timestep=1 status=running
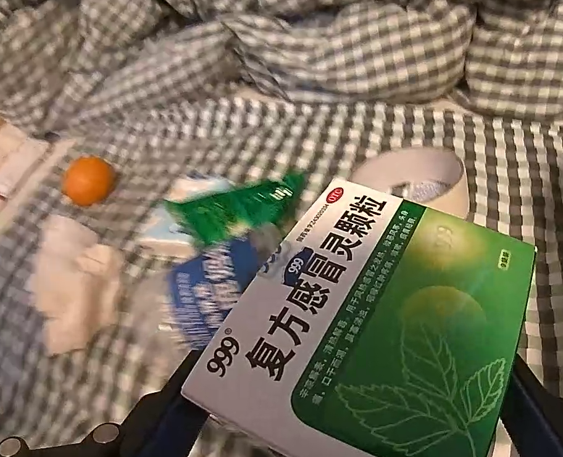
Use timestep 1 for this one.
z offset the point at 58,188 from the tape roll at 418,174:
11.0 centimeters
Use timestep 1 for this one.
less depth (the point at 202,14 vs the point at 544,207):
The point at 544,207
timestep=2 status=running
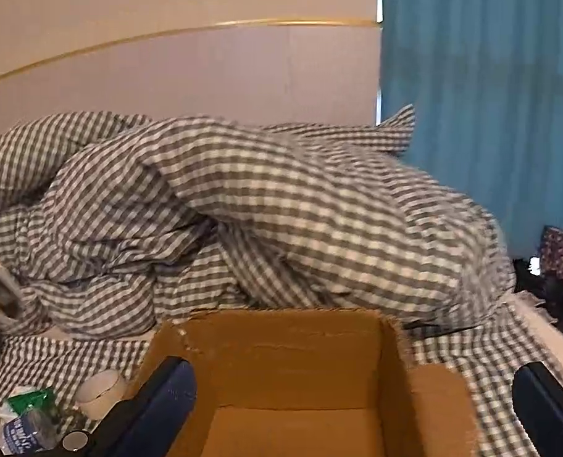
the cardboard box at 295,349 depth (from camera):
40.4 centimeters
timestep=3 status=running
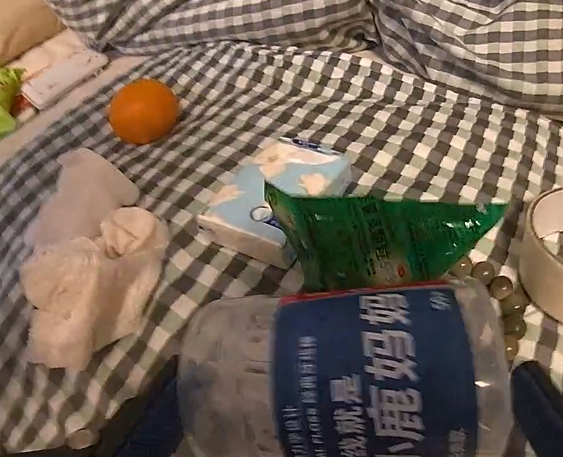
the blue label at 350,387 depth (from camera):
8.3 centimeters
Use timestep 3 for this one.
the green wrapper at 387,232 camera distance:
12.4 centimeters
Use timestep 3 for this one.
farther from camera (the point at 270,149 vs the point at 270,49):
The point at 270,49
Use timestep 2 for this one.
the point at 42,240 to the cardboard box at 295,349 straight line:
51.8 centimeters
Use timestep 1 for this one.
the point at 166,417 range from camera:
8.2 centimeters
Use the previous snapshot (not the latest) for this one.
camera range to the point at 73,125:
64.5 centimeters
